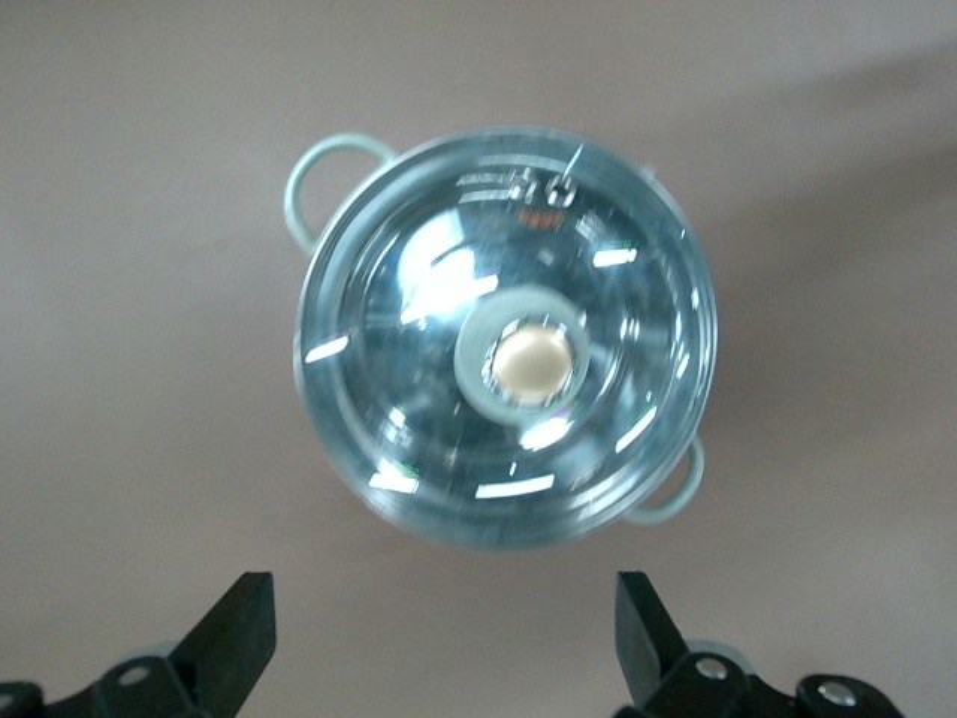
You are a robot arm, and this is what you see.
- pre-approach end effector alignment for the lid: 2.1 centimetres to the right, 6.5 centimetres up
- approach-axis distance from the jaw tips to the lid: 12.4 centimetres
